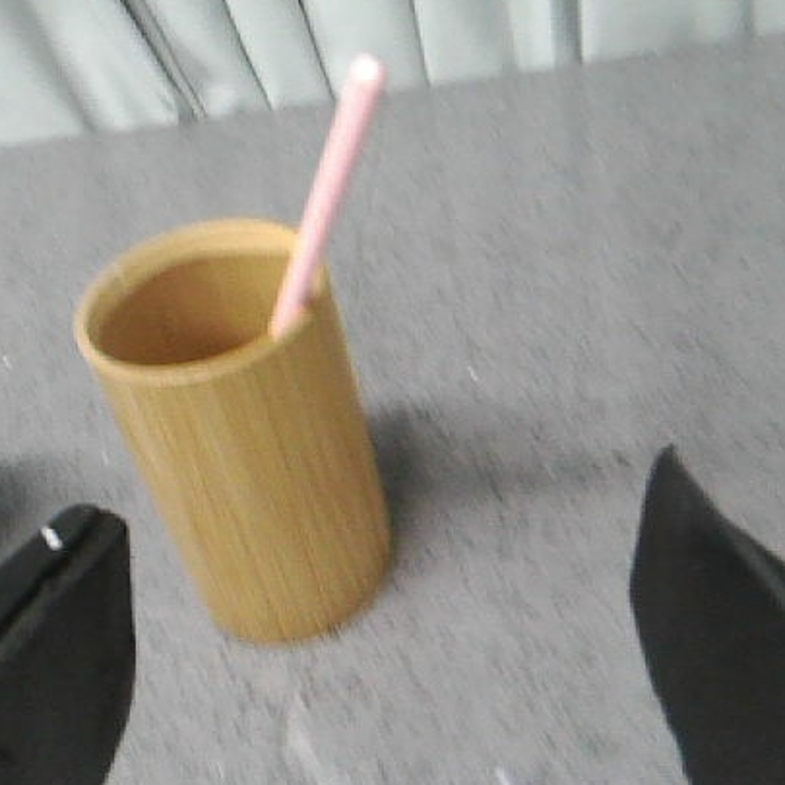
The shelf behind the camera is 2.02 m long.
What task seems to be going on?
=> The gripper seems to be putting a thin pink stick into a cup or taking it out.
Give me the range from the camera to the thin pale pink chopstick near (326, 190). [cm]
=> About 25.1 cm
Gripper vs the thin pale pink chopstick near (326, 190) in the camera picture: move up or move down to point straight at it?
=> Up
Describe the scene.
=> A tan, wood-look cup stands on a speckled grey surface with a thin pink stick leaning in it. Pale curtain-like folds hang behind, and two dark gripper fingers reach in from the lower left and right edges.
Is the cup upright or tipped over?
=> The cup is standing upright.
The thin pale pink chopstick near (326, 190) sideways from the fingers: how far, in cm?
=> Left: 1.2 cm
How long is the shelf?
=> 2.02 m
